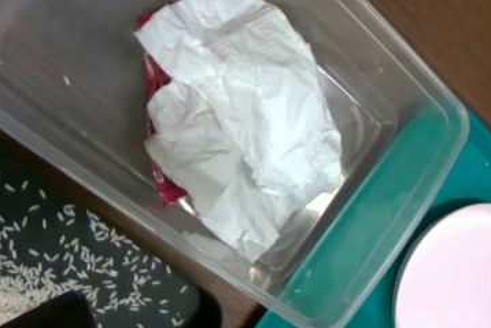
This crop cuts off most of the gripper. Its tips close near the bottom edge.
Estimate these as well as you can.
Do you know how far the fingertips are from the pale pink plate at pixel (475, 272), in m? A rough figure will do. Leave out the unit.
0.39
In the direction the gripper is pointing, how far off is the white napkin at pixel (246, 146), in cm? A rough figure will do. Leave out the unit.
21
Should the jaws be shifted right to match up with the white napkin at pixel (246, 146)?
no
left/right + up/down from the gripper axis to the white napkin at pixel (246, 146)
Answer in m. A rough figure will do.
0.04 left, then 0.05 down
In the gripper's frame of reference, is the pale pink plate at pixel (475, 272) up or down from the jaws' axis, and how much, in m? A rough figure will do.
0.22 down
